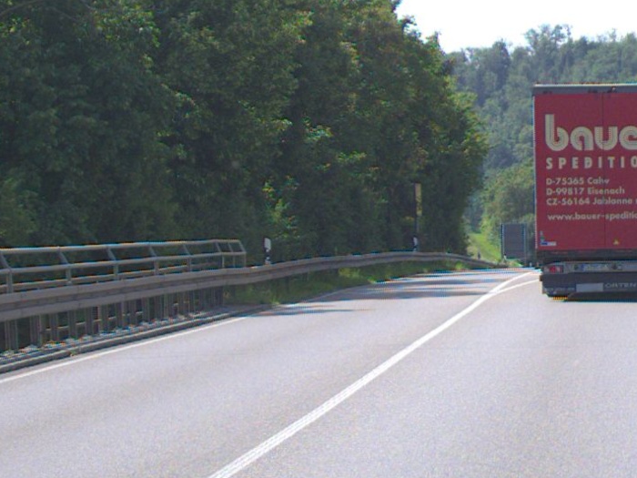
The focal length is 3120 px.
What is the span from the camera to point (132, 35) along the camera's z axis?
197ft

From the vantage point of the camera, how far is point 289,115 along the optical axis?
73.5 metres

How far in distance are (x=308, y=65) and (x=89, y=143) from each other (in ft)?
35.1

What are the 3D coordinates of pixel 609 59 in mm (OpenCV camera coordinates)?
(5223, -3203, 55966)

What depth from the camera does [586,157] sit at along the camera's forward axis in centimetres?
5611

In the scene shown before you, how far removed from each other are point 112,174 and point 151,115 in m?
1.94

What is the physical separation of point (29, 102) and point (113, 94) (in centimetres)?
456

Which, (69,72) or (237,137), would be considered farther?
(237,137)

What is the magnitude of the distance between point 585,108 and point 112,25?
1142cm

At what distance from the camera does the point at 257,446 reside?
21091 millimetres

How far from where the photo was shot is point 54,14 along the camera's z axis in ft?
197

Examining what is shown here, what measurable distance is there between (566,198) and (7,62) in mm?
10608

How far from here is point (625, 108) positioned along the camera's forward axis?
55991mm

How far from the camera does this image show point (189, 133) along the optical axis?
209 feet

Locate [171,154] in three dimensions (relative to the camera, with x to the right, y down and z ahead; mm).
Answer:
(-2801, -1603, 59974)

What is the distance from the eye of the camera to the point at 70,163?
189 feet

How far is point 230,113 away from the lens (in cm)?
6709

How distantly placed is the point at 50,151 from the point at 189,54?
7843mm

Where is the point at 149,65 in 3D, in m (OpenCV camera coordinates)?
(-3.16, -3.23, 58.77)
